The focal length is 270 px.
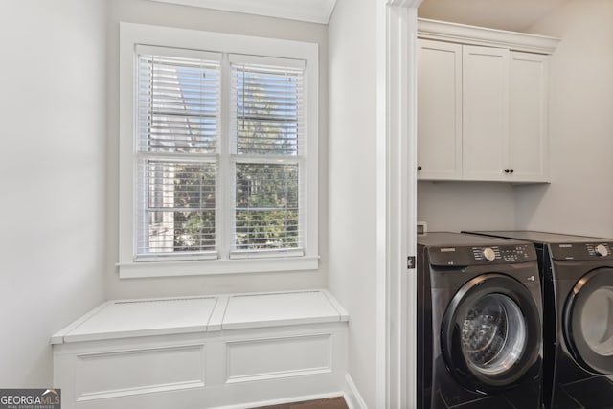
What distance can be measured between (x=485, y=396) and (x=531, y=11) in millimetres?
2737

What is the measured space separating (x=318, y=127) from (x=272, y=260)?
120 cm

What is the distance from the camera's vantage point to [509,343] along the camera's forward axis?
1476mm

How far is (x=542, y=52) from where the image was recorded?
6.80 feet

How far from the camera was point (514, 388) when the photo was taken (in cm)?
143

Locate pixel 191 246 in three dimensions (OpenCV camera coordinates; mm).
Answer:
(-938, 343, 2215)

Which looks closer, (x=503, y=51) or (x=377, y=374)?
(x=377, y=374)

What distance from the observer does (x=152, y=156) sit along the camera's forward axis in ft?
7.04

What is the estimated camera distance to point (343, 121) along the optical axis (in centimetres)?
196

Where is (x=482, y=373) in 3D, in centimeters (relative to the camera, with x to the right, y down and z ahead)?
(89, 85, 137)

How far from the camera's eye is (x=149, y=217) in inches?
85.0

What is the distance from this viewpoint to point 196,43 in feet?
7.12

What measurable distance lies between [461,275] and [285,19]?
2.35 m

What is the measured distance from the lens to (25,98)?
4.42ft

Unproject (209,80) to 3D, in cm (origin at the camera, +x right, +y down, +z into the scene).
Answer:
(-79, -101, 222)

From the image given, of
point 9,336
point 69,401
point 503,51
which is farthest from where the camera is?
point 503,51

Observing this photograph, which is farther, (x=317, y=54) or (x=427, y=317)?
(x=317, y=54)

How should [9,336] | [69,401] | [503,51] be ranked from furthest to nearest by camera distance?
[503,51]
[69,401]
[9,336]

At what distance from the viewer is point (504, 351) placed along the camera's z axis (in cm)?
148

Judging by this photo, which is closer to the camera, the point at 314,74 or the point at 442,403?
the point at 442,403

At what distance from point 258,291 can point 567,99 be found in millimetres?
2797

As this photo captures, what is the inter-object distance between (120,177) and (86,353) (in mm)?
1195

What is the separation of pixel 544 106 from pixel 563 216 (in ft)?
2.78
